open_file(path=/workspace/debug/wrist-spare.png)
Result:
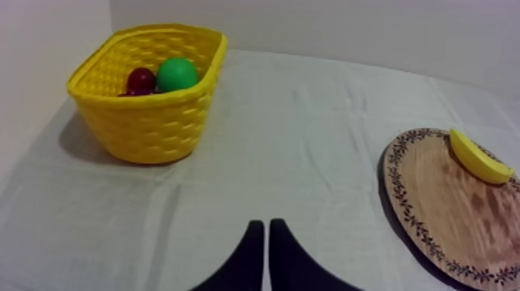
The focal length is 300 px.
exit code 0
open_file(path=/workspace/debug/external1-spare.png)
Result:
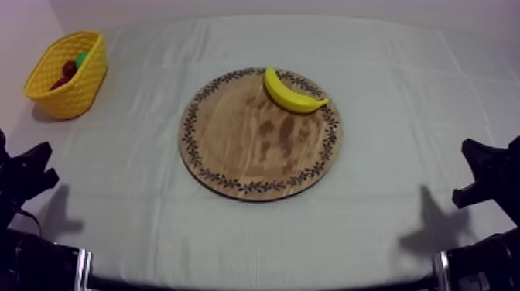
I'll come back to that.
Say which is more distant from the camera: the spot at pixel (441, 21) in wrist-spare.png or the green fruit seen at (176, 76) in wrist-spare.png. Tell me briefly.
The spot at pixel (441, 21) in wrist-spare.png is the farther one.

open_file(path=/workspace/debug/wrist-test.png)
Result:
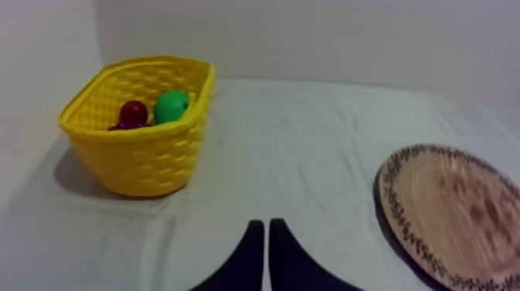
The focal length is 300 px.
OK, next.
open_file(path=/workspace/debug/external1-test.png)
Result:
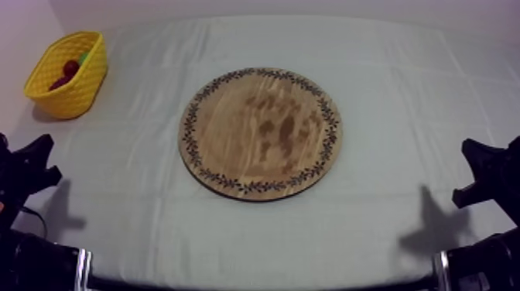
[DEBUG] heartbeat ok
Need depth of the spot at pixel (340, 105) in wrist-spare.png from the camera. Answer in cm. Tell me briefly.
Somewhere near 48.9 cm.

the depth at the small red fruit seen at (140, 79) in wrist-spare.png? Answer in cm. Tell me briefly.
It's roughly 42.7 cm from the lens.

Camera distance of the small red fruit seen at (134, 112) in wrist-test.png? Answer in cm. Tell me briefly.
Close to 43.2 cm.

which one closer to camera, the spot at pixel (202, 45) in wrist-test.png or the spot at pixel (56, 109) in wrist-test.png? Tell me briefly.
The nearer one is the spot at pixel (56, 109) in wrist-test.png.

